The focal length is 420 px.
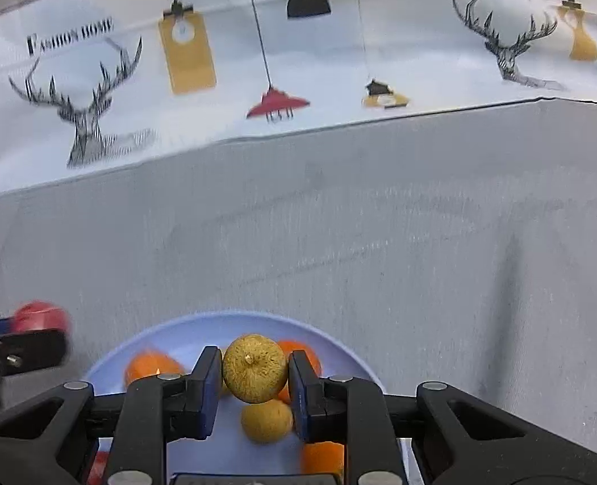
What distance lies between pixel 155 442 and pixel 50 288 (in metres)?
0.32

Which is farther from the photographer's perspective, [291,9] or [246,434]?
[291,9]

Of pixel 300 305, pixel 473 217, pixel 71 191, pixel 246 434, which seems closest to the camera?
pixel 246 434

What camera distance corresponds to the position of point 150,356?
232 millimetres

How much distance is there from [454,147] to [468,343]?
0.25m

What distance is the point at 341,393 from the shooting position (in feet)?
0.34

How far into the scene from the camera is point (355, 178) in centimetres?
40.7

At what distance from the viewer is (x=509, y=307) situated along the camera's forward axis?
0.28 m

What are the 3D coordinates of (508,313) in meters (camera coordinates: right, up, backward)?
(0.152, -0.049, -0.280)

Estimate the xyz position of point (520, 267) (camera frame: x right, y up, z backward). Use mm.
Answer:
(179, -18, -311)

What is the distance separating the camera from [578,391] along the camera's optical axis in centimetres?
22.6

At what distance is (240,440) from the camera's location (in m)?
0.23

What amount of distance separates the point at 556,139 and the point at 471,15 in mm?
219

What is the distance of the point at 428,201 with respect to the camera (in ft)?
1.23

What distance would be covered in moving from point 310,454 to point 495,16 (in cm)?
61.2

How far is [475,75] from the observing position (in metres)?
0.56

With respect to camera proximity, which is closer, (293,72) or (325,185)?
(325,185)
